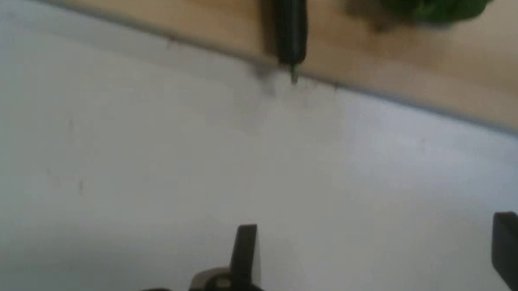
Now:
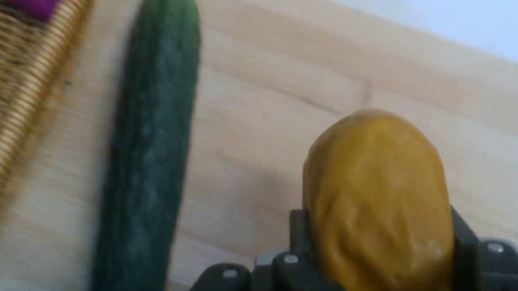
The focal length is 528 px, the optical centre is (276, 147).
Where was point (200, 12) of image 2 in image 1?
out of view
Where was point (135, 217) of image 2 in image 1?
out of view
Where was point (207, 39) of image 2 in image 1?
out of view
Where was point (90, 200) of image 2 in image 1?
out of view
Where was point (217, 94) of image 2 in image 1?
out of view
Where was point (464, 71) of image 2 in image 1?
out of view
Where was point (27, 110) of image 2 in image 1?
out of view
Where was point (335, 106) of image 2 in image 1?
out of view
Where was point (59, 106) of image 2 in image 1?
out of view
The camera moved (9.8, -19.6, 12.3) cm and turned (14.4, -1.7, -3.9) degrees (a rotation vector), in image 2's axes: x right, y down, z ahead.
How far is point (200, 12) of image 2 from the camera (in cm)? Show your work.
In image 1: out of view, so can't triangulate
Estimated depth: about 33.4 cm
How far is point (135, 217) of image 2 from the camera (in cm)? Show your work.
In image 1: out of view, so can't triangulate
Estimated depth: about 25.9 cm
